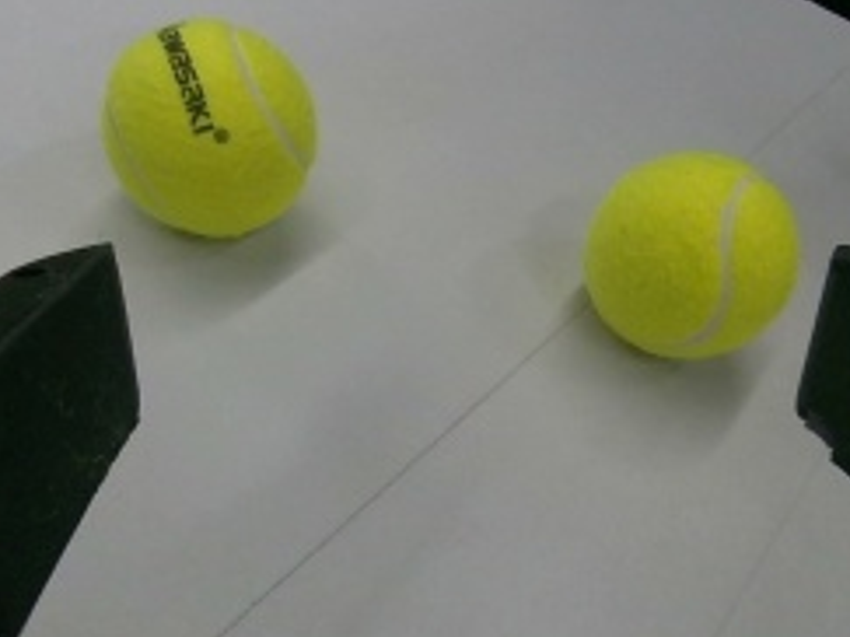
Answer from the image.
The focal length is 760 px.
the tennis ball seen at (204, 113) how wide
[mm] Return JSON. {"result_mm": 62}
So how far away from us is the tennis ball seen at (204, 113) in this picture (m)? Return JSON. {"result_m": 0.211}
